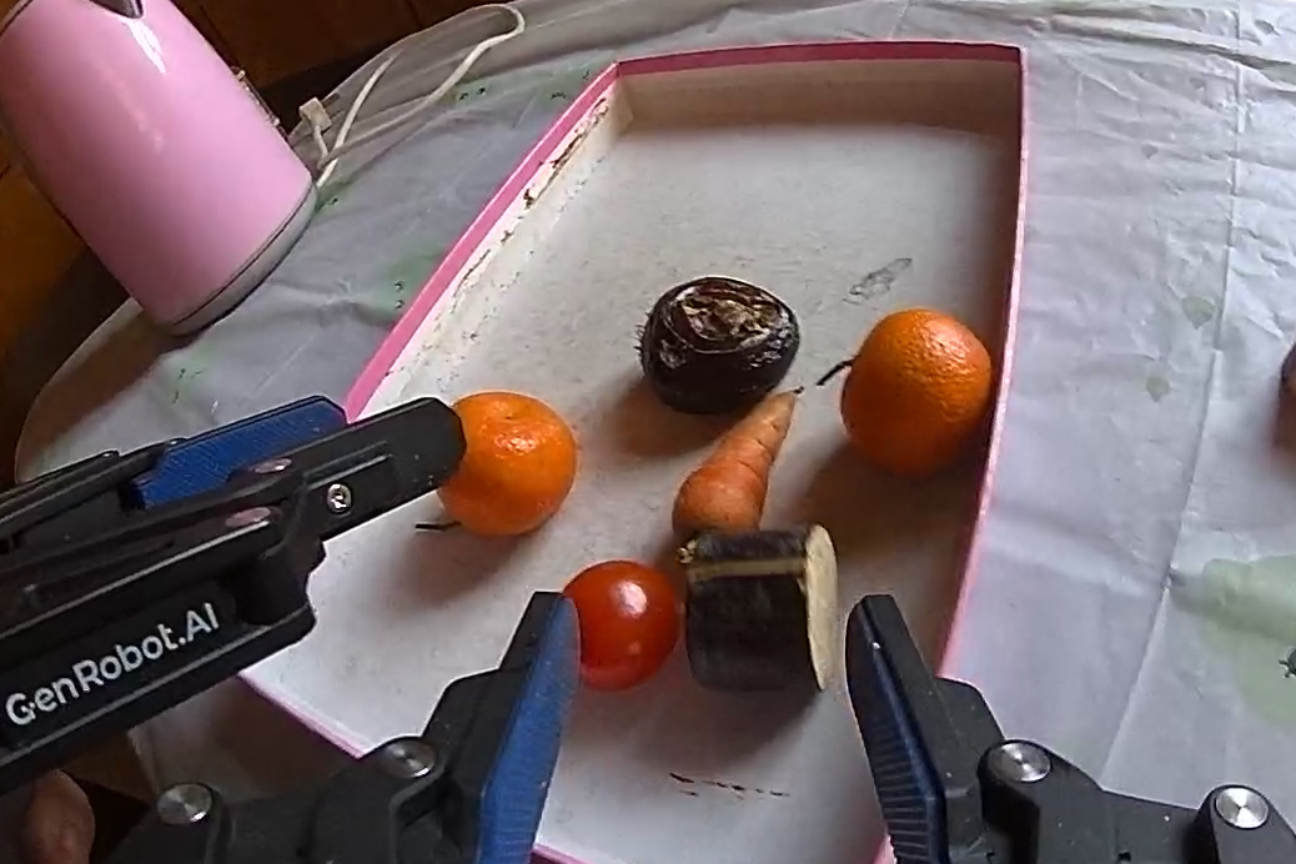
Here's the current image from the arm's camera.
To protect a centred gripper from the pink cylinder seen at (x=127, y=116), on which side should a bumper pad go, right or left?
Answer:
Left
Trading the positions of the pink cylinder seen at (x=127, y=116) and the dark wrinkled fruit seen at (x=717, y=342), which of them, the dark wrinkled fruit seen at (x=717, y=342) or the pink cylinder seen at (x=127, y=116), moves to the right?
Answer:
The pink cylinder
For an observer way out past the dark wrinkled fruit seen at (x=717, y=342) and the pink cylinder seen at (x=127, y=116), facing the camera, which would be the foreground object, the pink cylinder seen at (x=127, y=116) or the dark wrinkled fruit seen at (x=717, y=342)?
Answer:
The pink cylinder
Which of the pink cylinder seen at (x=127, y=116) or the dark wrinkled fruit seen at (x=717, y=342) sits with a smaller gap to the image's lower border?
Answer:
The dark wrinkled fruit
